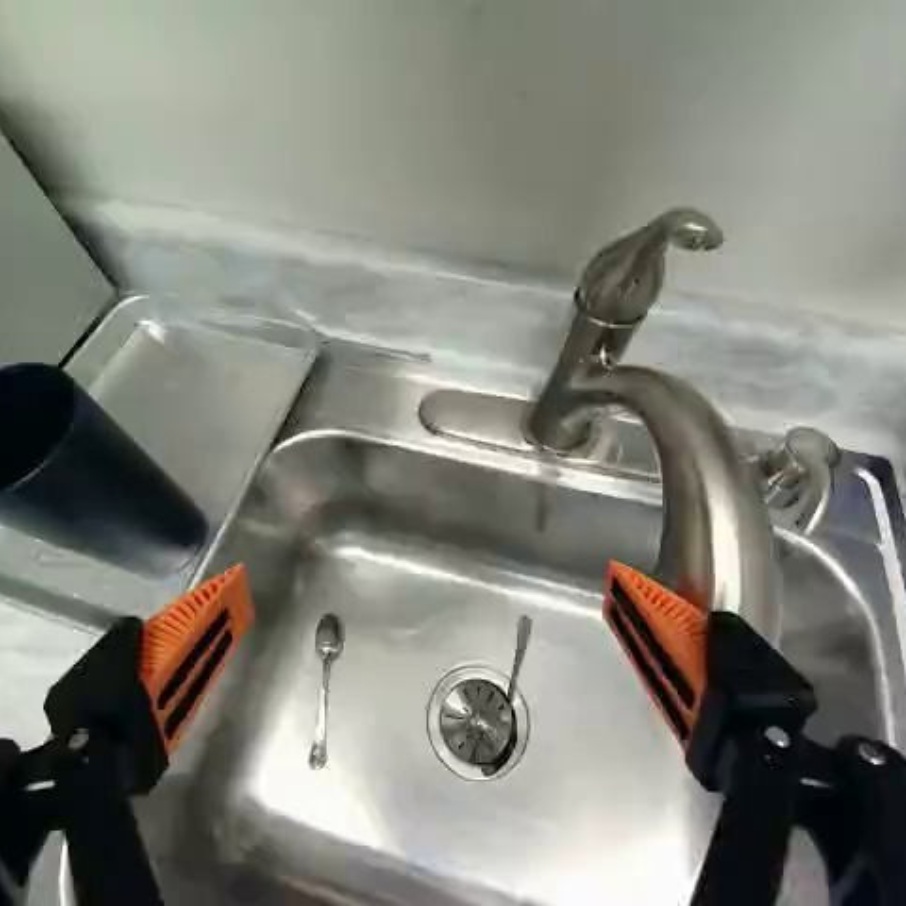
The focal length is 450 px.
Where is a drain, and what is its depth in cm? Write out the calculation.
Position in the image: (470, 721)
Edge pixels: (427, 721), (529, 721)
Apparent size = 529 - 427 = 102 px
Real size: about 11.2 cm
Distance from the camera = focal length * real size / apparent size = 450 * 11.2 / 102 = 49.4 cm
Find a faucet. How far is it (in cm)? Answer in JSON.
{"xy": [718, 536], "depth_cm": 17.4}
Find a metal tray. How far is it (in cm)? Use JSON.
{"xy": [202, 382], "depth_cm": 46.9}
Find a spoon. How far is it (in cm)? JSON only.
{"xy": [327, 640], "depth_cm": 53.3}
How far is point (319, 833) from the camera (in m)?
0.45
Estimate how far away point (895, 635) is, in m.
0.35
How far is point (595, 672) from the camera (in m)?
0.52
